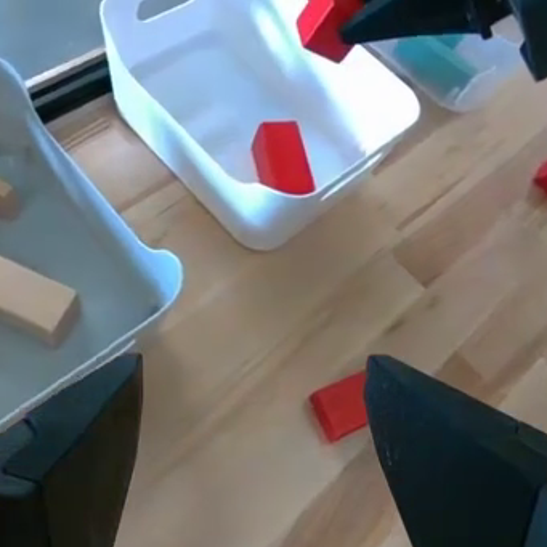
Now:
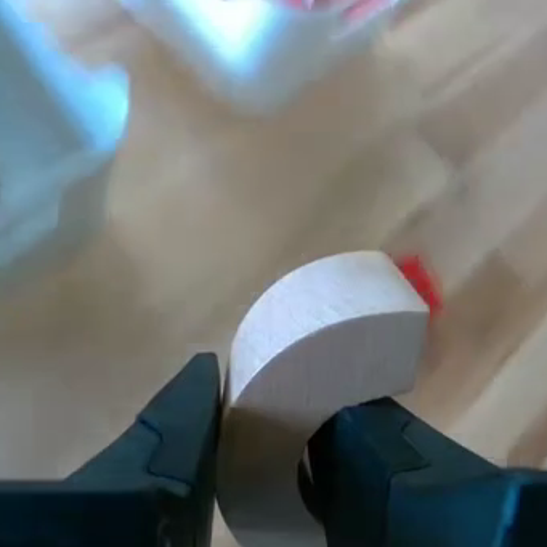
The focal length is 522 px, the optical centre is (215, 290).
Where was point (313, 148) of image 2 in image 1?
[313, 274]
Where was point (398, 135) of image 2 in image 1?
[379, 261]
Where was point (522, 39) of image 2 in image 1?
[478, 177]
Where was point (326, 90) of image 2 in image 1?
[322, 228]
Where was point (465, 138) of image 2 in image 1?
[433, 261]
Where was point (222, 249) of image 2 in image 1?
[244, 356]
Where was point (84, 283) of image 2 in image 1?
[144, 384]
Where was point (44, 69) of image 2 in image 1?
[118, 236]
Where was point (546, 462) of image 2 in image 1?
hidden
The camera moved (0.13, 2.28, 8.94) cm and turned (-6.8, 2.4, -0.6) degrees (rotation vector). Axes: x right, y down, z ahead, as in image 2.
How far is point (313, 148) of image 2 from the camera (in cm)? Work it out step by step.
In image 1: (313, 274)
Lens distortion: small
With the camera's turn undone = (313, 274) rotated by (6.8, -2.4, 0.6) degrees = (292, 213)
Parallax in y = 213 − 148 = 65 px
Pixels from centre = 213 − 290 = -77 px
Depth = (focal length × move down − pixels from centre × move ahead) ÷ parallax = (522 × 2.28 − (-77) × 8.94) ÷ 65 = (1190.16 − (-688.38)) ÷ 65 = 1878.54 ÷ 65 = 28.9 cm
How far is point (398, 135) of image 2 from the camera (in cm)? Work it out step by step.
In image 1: (379, 261)
Lens distortion: small
With the camera's turn undone = (379, 261) rotated by (6.8, -2.4, 0.6) degrees = (358, 201)
Parallax in y = 201 − 135 = 66 px
Pixels from centre = 201 − 290 = -89 px
Depth = (focal length × move down − pixels from centre × move ahead) ÷ parallax = (522 × 2.28 − (-89) × 8.94) ÷ 66 = (1190.16 − (-795.66)) ÷ 66 = 1985.82 ÷ 66 = 30.1 cm
